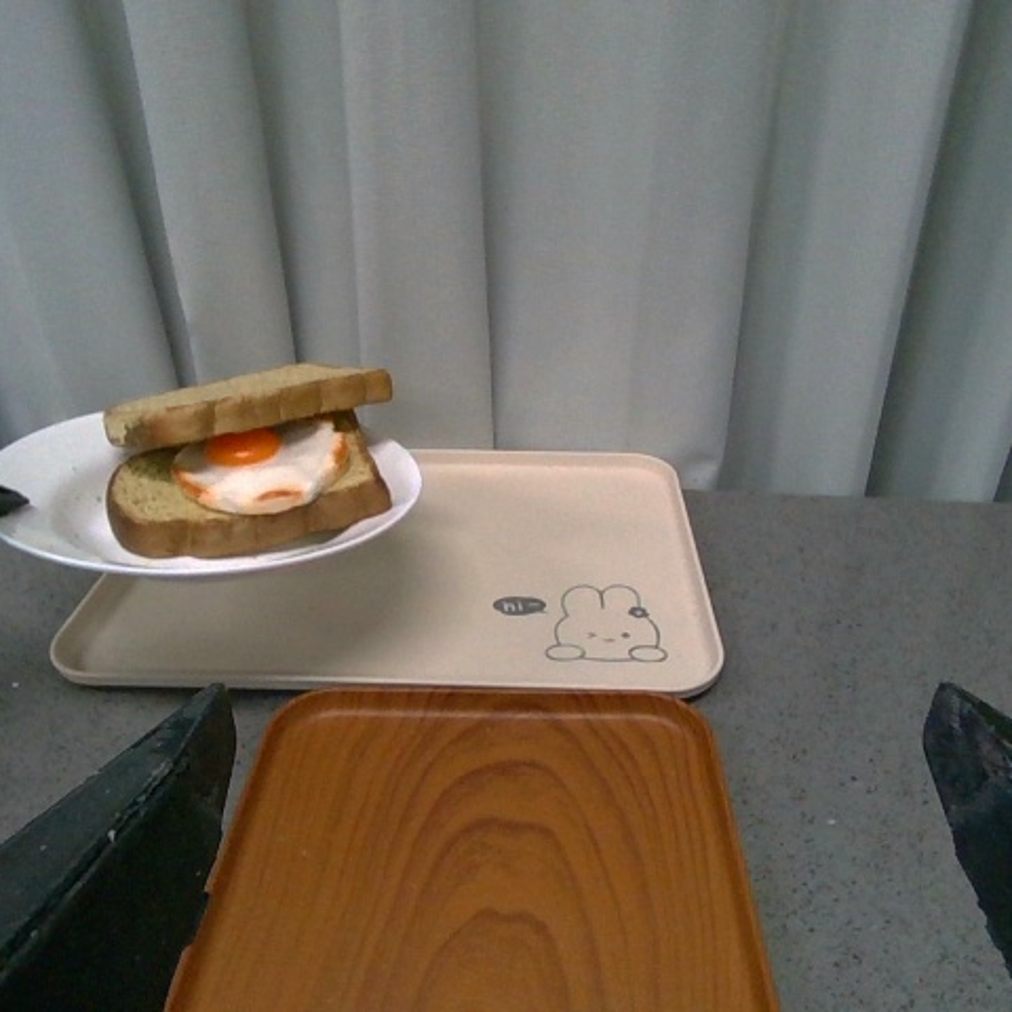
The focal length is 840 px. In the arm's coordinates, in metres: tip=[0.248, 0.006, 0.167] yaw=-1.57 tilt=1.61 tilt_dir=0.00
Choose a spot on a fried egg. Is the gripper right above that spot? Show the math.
Fried egg: at (275, 469)
Where the gripper would land: below the picture
Error right in the picture ≈ -0.120 m
Error up in the picture ≈ 0.298 m
Picture right, in the arm's axes = (cos(yaw), sin(yaw)) = (cos(-1.57), sin(-1.57)) = (0.001, -1.000)
Picture up, in the arm's axes = (-sin(yaw), cos(yaw)) = (1.000, 0.001)
Move = error right · picture right + error up · picture up = -0.120 · (0.001, -1.000) + 0.298 · (1.000, 0.001) = (0.298, 0.120) m
Goal = tip + move = (0.248, 0.006) + (0.298, 0.120) = (0.546, 0.126) m
Distance to move = √(0.298² + 0.120²) = 0.321 m
Lined up (within 0.02 m)? 0.321 ≥ 0.02, so no
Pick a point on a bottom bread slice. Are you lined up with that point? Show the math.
Bottom bread slice: at (159, 521)
Where the gripper would land: below the picture
Error right in the picture ≈ -0.166 m
Error up in the picture ≈ 0.260 m
Picture right, in the arm's axes = (cos(yaw), sin(yaw)) = (cos(-1.57), sin(-1.57)) = (0.001, -1.000)
Picture up, in the arm's axes = (-sin(yaw), cos(yaw)) = (1.000, 0.001)
Move = error right · picture right + error up · picture up = -0.166 · (0.001, -1.000) + 0.260 · (1.000, 0.001) = (0.260, 0.166) m
Goal = tip + move = (0.248, 0.006) + (0.260, 0.166) = (0.508, 0.172) m
Distance to move = √(0.260² + 0.166²) = 0.308 m
Lined up (within 0.02 m)? 0.308 ≥ 0.02, so no
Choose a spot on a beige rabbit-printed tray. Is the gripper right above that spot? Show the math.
Beige rabbit-printed tray: at (538, 570)
Where the gripper would land: below the picture
Error right in the picture ≈ 0.013 m
Error up in the picture ≈ 0.390 m
Picture right, in the arm's axes = (cos(yaw), sin(yaw)) = (cos(-1.57), sin(-1.57)) = (0.001, -1.000)
Picture up, in the arm's axes = (-sin(yaw), cos(yaw)) = (1.000, 0.001)
Move = error right · picture right + error up · picture up = 0.013 · (0.001, -1.000) + 0.390 · (1.000, 0.001) = (0.390, -0.013) m
Goal = tip + move = (0.248, 0.006) + (0.390, -0.013) = (0.638, -0.007) m
Distance to move = √(0.390² + (-0.013)²) = 0.390 m
Lined up (within 0.02 m)? 0.390 ≥ 0.02, so no
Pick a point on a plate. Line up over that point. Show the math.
Plate: at (64, 462)
Where the gripper would land: below the picture
Error right in the picture ≈ -0.251 m
Error up in the picture ≈ 0.345 m
Picture right, in the arm's axes = (cos(yaw), sin(yaw)) = (cos(-1.57), sin(-1.57)) = (0.001, -1.000)
Picture up, in the arm's axes = (-sin(yaw), cos(yaw)) = (1.000, 0.001)
Move = error right · picture right + error up · picture up = -0.251 · (0.001, -1.000) + 0.345 · (1.000, 0.001) = (0.345, 0.251) m
Goal = tip + move = (0.248, 0.006) + (0.345, 0.251) = (0.593, 0.257) m
Distance to move = √(0.345² + 0.251²) = 0.427 m
Already lined up (within 0.02 m)? 0.427 ≥ 0.02, so no
